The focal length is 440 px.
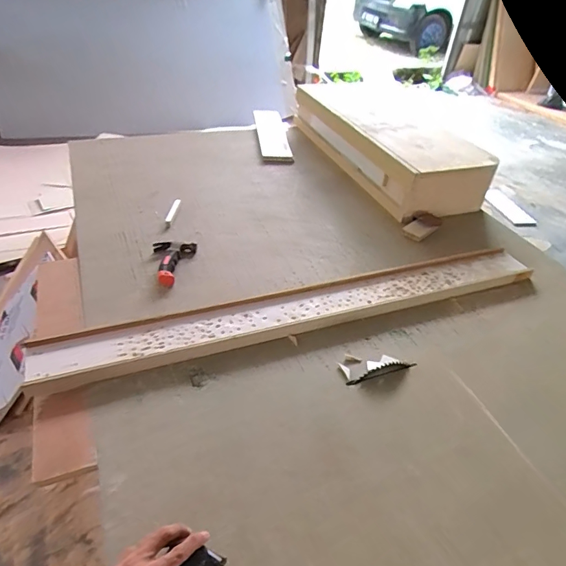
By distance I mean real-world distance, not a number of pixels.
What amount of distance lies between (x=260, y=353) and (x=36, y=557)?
987 mm

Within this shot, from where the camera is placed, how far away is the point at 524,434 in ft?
2.480

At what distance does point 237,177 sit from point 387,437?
0.912 metres

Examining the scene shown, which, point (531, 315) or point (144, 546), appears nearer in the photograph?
point (144, 546)

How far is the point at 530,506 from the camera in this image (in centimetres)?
65.8

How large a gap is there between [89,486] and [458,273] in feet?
4.195

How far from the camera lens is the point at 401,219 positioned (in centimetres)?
124.6

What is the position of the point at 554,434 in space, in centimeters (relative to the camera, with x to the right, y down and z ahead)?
(47.1, 26.2, 76.2)

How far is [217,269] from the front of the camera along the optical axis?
1.054m

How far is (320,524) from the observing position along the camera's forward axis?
2.010 feet

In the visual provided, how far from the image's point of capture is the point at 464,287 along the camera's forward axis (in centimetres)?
103.4

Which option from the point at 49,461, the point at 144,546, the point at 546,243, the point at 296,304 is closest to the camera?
the point at 144,546

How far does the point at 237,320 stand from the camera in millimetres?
904

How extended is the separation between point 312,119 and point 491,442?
46.69 inches

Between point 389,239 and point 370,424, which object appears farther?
point 389,239

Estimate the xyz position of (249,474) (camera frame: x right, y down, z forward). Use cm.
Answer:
(-5.2, 29.3, 67.3)

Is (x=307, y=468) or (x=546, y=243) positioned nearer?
(x=307, y=468)

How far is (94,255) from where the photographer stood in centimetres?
107.5

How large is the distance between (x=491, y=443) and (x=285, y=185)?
3.030 ft

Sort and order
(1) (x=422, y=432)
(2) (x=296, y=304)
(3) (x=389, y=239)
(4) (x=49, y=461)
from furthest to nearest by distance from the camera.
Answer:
(3) (x=389, y=239)
(2) (x=296, y=304)
(1) (x=422, y=432)
(4) (x=49, y=461)

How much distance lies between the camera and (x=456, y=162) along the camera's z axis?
1.226 meters

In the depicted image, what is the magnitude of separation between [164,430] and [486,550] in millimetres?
506

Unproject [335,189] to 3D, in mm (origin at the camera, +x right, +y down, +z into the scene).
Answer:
(163, -289, 1360)
